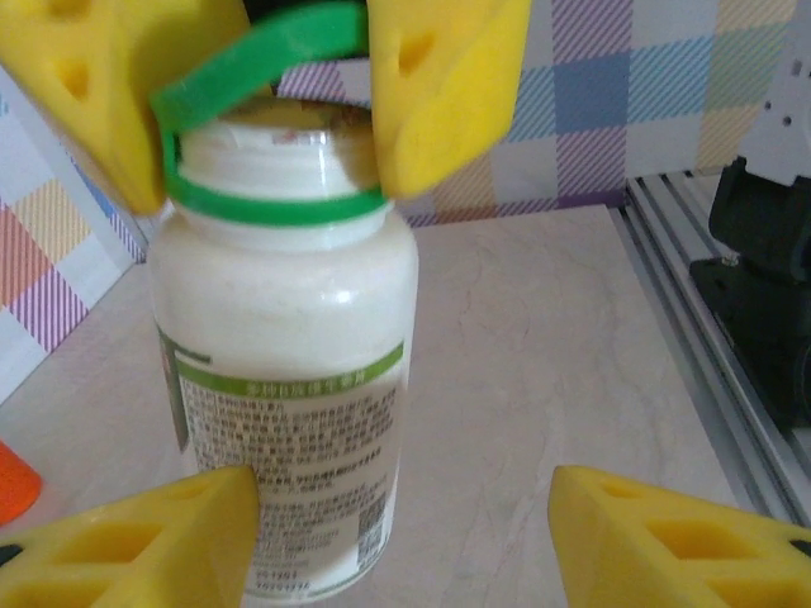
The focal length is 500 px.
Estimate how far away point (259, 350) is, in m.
0.08
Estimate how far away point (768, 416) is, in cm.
35.7
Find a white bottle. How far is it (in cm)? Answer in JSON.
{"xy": [283, 265], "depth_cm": 7.4}
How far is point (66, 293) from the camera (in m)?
0.67
